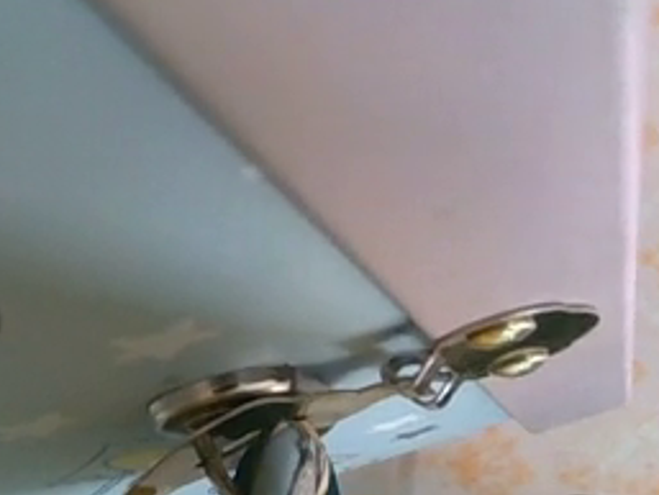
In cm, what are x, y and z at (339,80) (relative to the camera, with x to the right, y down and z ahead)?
(0.0, -0.9, 5.1)

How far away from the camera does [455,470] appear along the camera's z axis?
65.8 centimetres

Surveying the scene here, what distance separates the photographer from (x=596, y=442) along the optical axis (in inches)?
25.02

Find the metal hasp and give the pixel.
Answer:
(524, 339)

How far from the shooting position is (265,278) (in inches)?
2.59

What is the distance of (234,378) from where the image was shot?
76 millimetres

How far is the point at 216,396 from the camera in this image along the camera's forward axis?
0.252 ft

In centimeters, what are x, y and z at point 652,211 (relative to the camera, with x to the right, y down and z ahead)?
(19.1, -2.2, 61.5)

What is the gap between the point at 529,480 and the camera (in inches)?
25.49

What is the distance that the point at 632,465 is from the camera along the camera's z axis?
0.63 m

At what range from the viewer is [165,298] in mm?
63
